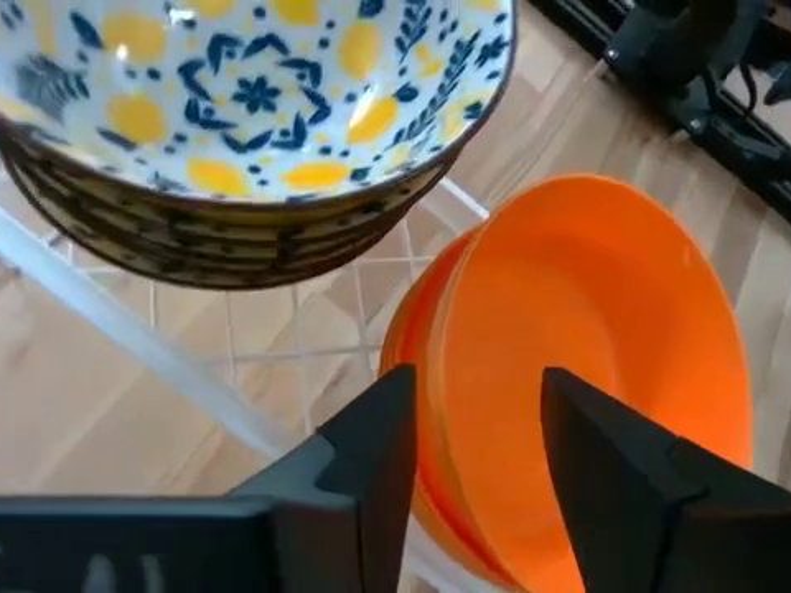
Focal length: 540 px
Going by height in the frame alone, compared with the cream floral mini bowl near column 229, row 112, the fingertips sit lower.
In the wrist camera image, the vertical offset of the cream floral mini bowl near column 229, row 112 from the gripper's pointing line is 2 inches up.
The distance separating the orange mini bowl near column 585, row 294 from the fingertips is 4 inches.
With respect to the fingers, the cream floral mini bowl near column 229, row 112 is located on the left.
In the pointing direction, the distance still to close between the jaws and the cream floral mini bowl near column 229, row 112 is 2 inches.
